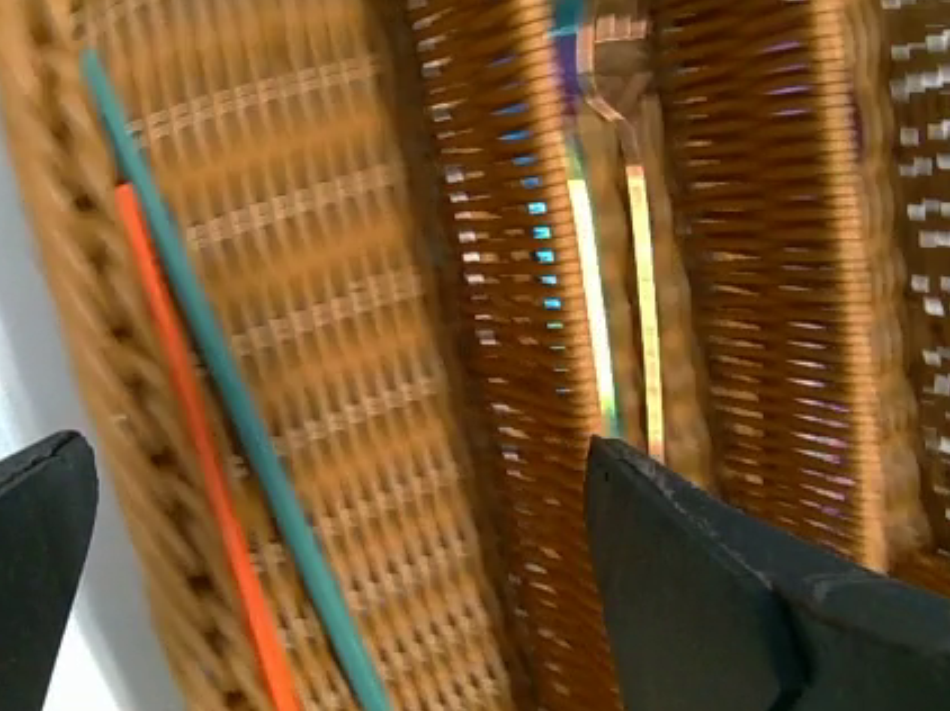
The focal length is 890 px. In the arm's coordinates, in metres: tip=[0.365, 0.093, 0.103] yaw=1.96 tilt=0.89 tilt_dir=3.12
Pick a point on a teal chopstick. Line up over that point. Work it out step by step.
Teal chopstick: pixel (323, 588)
Where the gripper would land: (211, 396)
Error right in the image ≈ 0.030 m
Error up in the image ≈ -0.054 m
Image right, in the arm's axes = (cos(yaw), sin(yaw)) = (cos(1.96), sin(1.96)) = (-0.379, 0.925)
Image up, in the arm's axes = (-sin(yaw), cos(yaw)) = (-0.925, -0.379)
Move = error right × image right + error up × image up = 0.030 × (-0.379, 0.925) + (-0.054) × (-0.925, -0.379) = (0.039, 0.048) m
Goal = tip + move = (0.365, 0.093) + (0.039, 0.048) = (0.404, 0.141) m
Distance to move = √(0.039² + 0.048²) = 0.062 m
Lined up already (within 0.02 m)? 0.062 ≥ 0.02, so no
